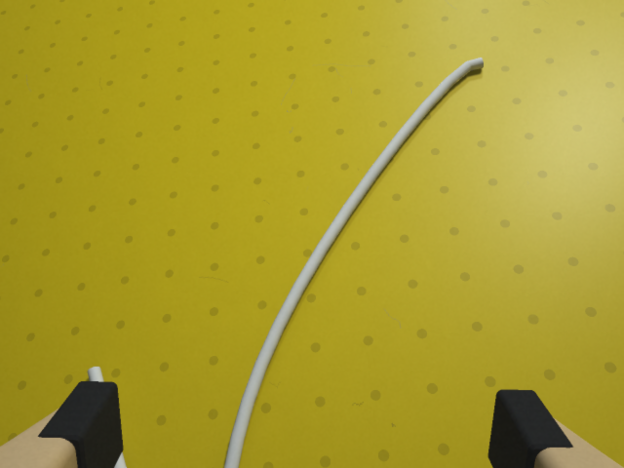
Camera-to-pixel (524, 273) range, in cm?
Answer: 16 cm.
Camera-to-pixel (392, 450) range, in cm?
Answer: 14 cm.
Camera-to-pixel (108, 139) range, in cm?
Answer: 22 cm.
